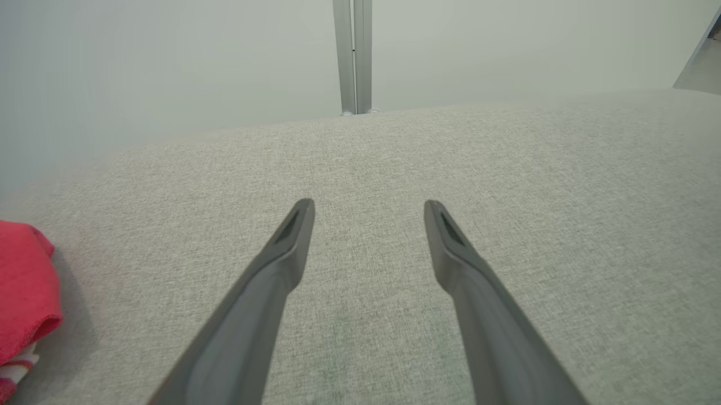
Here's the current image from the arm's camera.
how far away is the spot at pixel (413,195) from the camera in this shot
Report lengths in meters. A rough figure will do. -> That's 0.21 m.
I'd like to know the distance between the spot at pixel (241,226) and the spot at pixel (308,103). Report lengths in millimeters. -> approx 502 mm
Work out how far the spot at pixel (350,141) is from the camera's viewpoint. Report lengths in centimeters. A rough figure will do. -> The spot at pixel (350,141) sits about 28 cm away.
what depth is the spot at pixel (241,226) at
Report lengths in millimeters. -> Roughly 192 mm from the viewpoint.
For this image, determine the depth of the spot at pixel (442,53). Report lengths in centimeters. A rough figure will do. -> It's 62 cm away.
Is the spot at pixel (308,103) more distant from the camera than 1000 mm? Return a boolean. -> False
